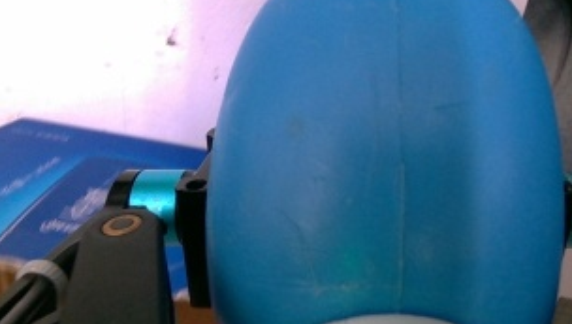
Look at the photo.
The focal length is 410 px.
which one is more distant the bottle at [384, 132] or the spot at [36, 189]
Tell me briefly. Probably the spot at [36, 189].
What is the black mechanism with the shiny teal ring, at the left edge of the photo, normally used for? gripping and holding objects
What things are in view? large blue plastic object, black gripper parts, blue printed packaging, pale wall
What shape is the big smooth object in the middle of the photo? It has a rounded, oval shape that narrows toward the top.
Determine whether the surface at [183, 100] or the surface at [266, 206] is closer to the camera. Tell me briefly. It's the surface at [266, 206].
